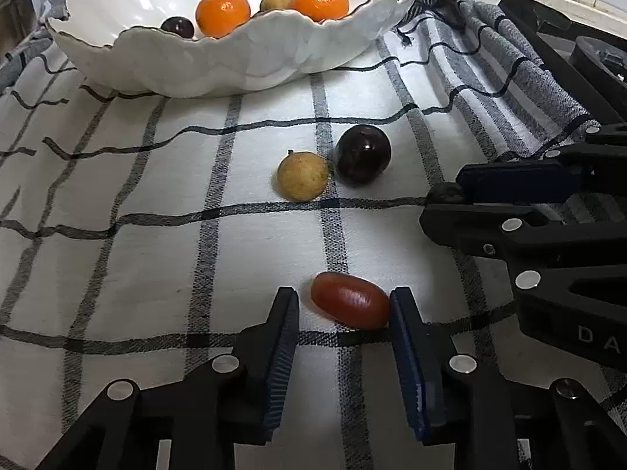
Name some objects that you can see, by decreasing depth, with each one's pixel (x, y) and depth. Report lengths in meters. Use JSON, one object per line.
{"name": "dark purple grape", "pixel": [180, 25], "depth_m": 0.231}
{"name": "dark purple grape", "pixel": [363, 152], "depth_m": 0.160}

